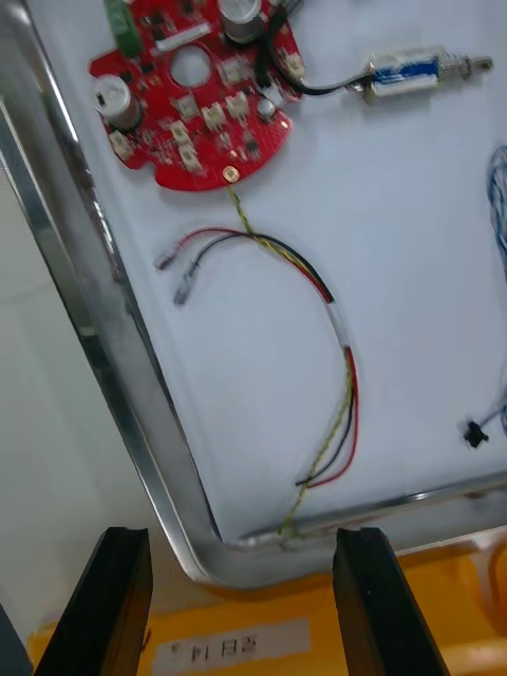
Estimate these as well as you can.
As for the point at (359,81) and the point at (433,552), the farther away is the point at (433,552).
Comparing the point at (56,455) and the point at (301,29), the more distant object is the point at (56,455).
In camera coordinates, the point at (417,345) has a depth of 216 millimeters.
